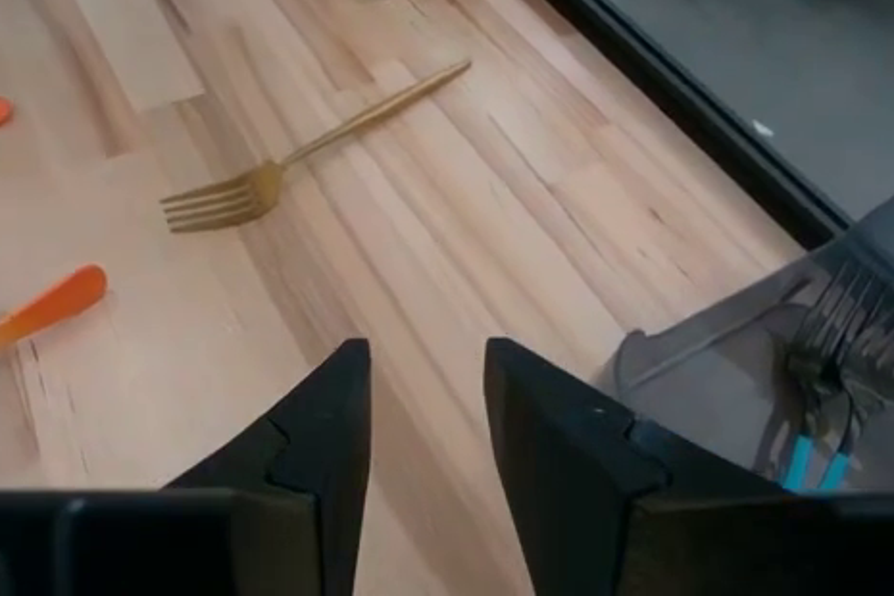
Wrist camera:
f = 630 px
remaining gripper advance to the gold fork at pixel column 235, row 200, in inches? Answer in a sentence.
The forward distance from the fingertips along the approach axis to the gold fork at pixel column 235, row 200 is 8.0 inches.
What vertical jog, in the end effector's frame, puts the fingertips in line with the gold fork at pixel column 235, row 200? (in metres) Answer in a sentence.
The gripper's vertical error to the gold fork at pixel column 235, row 200, expressed in its own frame, is 0.029 metres down.
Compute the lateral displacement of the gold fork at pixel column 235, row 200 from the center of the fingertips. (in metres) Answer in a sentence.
The lateral shift required before the jaws line up with the gold fork at pixel column 235, row 200 is 0.082 metres left.
